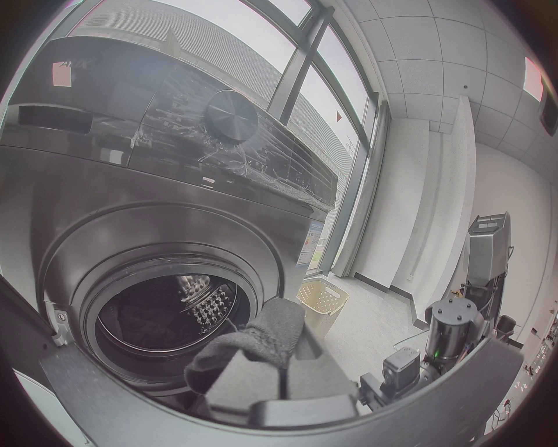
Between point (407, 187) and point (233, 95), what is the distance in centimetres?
253.7

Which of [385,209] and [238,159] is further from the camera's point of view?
[385,209]

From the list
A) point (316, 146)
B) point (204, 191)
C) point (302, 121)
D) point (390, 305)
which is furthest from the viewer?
point (390, 305)

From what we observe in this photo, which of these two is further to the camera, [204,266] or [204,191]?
[204,266]

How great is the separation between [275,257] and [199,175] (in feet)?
0.620

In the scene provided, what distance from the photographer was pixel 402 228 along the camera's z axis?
5.833ft

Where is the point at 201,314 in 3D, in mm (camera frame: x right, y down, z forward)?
(-267, 318, 443)

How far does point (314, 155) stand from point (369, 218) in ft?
7.280

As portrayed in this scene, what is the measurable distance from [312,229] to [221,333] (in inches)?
13.57

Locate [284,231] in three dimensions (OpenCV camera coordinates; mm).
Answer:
(10, 15, 261)

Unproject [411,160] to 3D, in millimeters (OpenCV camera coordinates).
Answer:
(1994, -942, 1699)

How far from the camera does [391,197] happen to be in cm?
187.2

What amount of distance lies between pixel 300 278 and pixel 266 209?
0.228 m

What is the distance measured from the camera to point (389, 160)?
1.885 m

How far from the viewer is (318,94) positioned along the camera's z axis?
105.6cm

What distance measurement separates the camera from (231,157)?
15.1 centimetres

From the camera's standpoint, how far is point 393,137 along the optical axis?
6.052 ft

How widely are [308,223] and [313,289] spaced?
0.783 meters

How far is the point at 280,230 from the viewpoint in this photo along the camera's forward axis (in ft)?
0.830

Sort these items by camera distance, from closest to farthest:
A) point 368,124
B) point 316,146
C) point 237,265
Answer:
1. point 237,265
2. point 316,146
3. point 368,124

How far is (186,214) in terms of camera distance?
0.147 m

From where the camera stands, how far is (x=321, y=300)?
916mm

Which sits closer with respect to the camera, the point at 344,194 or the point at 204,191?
the point at 204,191
